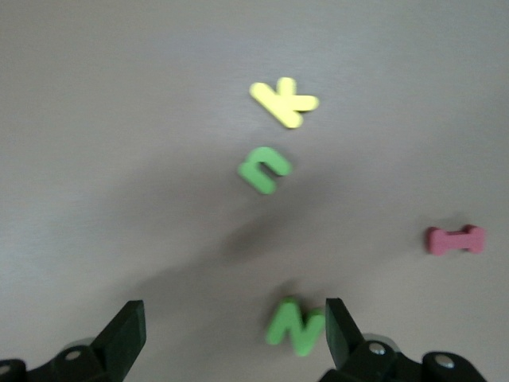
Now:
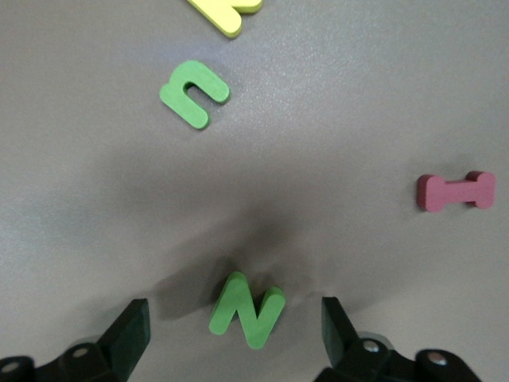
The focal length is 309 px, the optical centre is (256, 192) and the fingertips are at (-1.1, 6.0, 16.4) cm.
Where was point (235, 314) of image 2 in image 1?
[286, 328]
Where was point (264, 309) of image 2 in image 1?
[308, 326]
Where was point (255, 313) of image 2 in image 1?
[302, 328]
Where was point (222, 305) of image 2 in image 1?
[275, 322]
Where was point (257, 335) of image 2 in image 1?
[303, 345]
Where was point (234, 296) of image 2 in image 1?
[284, 315]
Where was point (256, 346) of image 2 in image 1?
[302, 354]
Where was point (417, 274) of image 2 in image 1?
[425, 301]
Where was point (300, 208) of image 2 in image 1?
[337, 250]
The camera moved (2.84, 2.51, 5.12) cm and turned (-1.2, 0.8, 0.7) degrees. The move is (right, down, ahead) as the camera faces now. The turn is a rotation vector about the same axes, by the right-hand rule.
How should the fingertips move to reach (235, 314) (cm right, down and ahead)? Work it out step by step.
Same point in image 1: (286, 328)
Lens distortion: small
With the camera's turn undone = (286, 328) rotated by (1.2, -0.8, -0.7) degrees = (283, 320)
Parallax in x = 283 - 235 = 48 px
Pixels from centre = 283 - 256 = 27 px
Depth = (focal length * move right - pixels from centre * move ahead) / parallax = (309 * 2.84 - 27 * 5.12) / 48 = (877.56 - 138.24) / 48 = 739.32 / 48 = 15.4 cm
Right of the camera = (x - centre x) * depth / focal length = (235 - 256) * 15.4 / 309 = -1.0 cm
Down from the camera = (y - centre y) * depth / focal length = (314 - 192) * 15.4 / 309 = 6.1 cm
Offset = (right, down, depth) - fingertips = (-1.0, 6.1, 15.4) - (-1.1, 6.0, 16.4) = (0.1, 0.1, -1.0) cm
Between the fingers? yes
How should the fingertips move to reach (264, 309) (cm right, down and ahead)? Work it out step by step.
Same point in image 1: (308, 326)
Lens distortion: small
With the camera's turn undone = (308, 326) rotated by (1.2, -0.8, -0.7) degrees = (305, 317)
Parallax in x = 305 - 264 = 41 px
Pixels from centre = 305 - 256 = 49 px
Depth = (focal length * move right - pixels from centre * move ahead) / parallax = (309 * 2.84 - 49 * 5.12) / 41 = (877.56 - 250.88) / 41 = 626.68 / 41 = 15.3 cm
Right of the camera = (x - centre x) * depth / focal length = (264 - 256) * 15.3 / 309 = 0.4 cm
Down from the camera = (y - centre y) * depth / focal length = (309 - 192) * 15.3 / 309 = 5.8 cm
Offset = (right, down, depth) - fingertips = (0.4, 5.8, 15.3) - (-1.1, 6.0, 16.4) = (1.5, -0.2, -1.1) cm
Between the fingers? yes
